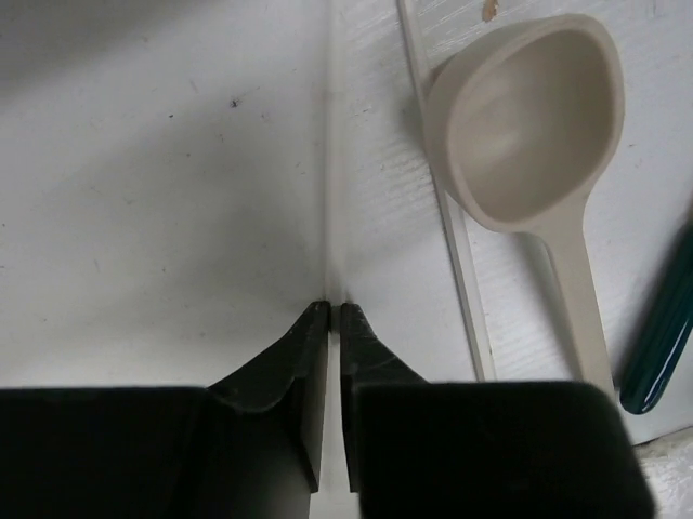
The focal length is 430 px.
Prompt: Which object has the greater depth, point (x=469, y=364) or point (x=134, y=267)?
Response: Point (x=469, y=364)

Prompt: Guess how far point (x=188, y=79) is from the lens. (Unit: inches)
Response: 4.3 inches

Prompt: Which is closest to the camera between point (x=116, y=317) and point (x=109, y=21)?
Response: Point (x=109, y=21)

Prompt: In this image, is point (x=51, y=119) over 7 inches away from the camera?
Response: No

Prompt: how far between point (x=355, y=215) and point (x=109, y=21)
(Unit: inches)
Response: 3.2 inches

